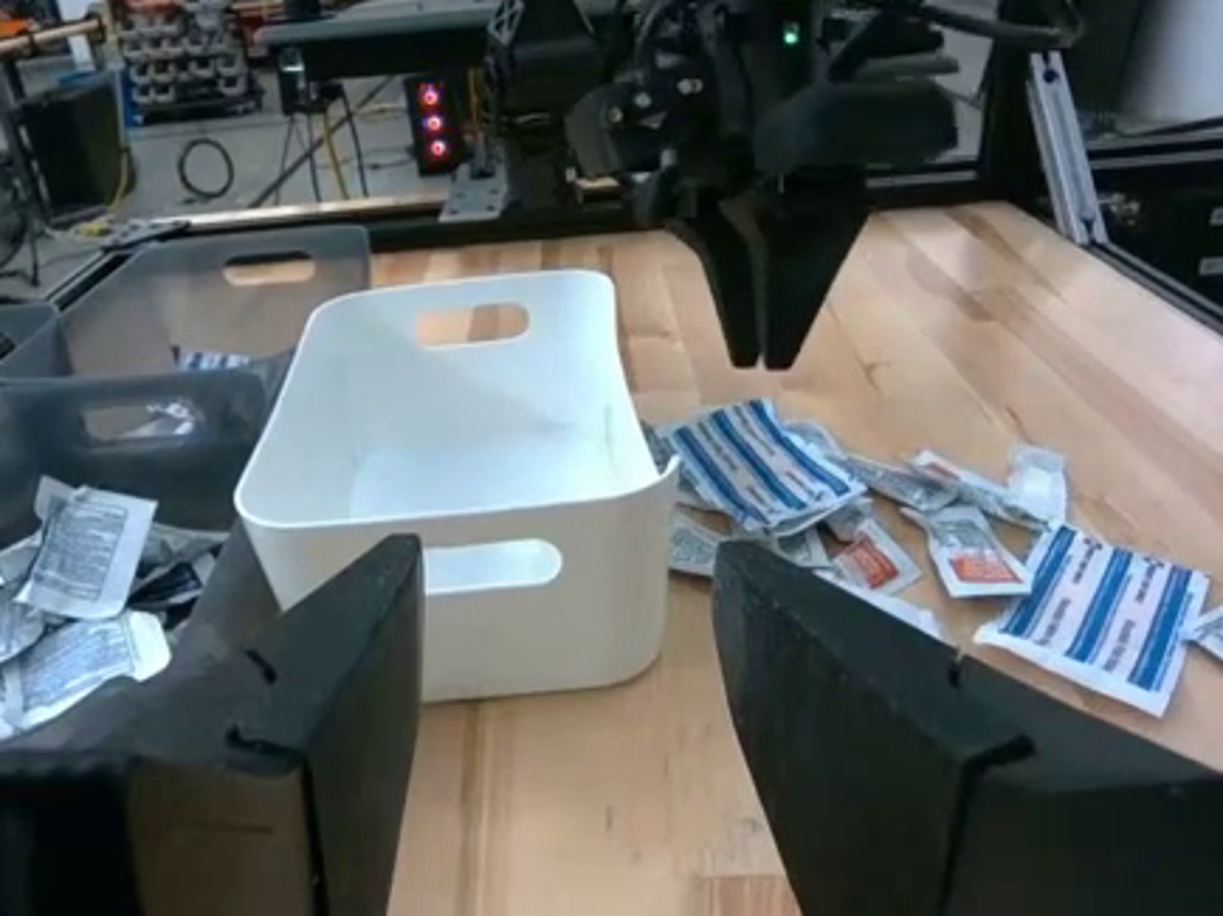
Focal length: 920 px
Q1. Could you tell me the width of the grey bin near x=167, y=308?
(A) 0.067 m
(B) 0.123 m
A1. A

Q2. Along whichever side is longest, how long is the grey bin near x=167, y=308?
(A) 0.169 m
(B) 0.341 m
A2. A

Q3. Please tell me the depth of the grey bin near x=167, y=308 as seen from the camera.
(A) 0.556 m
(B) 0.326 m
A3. A

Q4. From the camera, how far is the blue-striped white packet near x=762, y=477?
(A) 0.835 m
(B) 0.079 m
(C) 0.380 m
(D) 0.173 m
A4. C

